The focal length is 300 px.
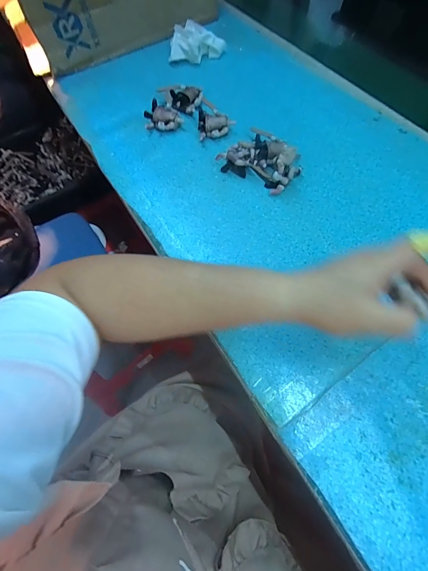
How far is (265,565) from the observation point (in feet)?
1.150

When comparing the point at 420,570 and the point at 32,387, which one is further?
the point at 420,570

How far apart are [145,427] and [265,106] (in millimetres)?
549

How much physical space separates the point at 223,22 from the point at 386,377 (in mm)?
737

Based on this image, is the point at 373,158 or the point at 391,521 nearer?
the point at 391,521

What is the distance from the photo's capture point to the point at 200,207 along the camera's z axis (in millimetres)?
431

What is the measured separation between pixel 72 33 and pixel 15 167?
485mm

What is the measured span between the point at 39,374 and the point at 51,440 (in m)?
0.042

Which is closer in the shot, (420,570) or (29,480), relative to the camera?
(29,480)

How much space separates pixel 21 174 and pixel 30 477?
0.948 m

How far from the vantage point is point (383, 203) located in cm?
40.6

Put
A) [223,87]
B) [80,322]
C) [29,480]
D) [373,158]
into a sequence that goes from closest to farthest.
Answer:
1. [29,480]
2. [80,322]
3. [373,158]
4. [223,87]

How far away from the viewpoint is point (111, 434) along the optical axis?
437 millimetres

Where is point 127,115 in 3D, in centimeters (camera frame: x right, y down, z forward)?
(-15.1, -29.7, 53.1)

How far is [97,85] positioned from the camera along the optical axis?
576mm

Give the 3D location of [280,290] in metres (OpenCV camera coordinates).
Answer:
(0.054, 0.004, 0.245)

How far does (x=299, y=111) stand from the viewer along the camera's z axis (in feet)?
1.650

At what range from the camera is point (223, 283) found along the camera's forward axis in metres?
0.256

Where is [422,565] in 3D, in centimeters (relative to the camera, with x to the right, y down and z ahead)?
(16.8, 22.6, 24.5)

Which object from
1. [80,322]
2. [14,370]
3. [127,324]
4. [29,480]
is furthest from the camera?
[127,324]

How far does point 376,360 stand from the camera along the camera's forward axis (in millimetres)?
318

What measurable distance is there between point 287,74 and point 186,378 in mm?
577

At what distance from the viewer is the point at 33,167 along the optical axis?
893mm
